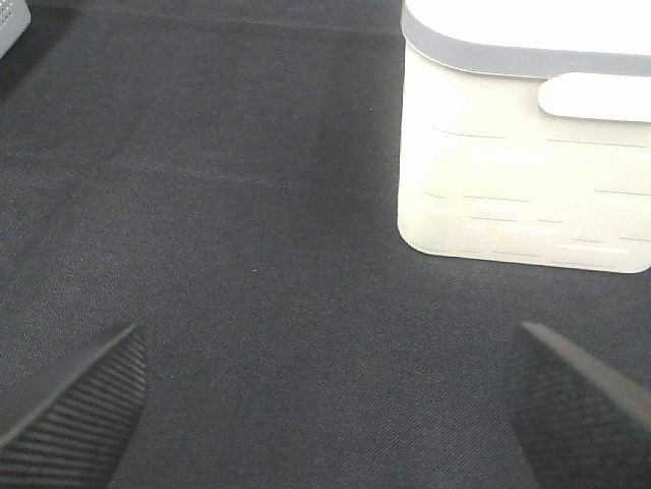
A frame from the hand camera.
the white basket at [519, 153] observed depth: 0.337 m
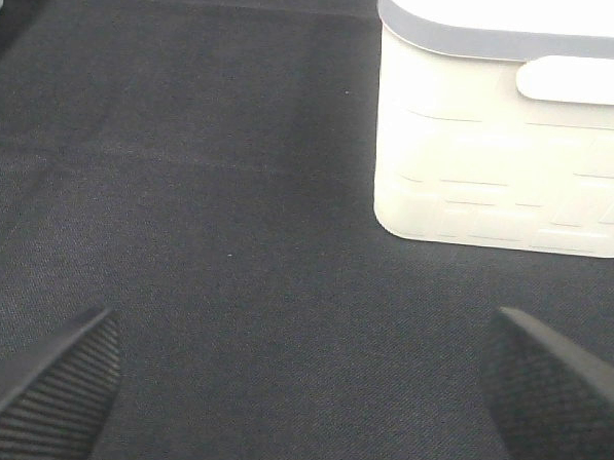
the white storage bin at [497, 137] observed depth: 0.337 m
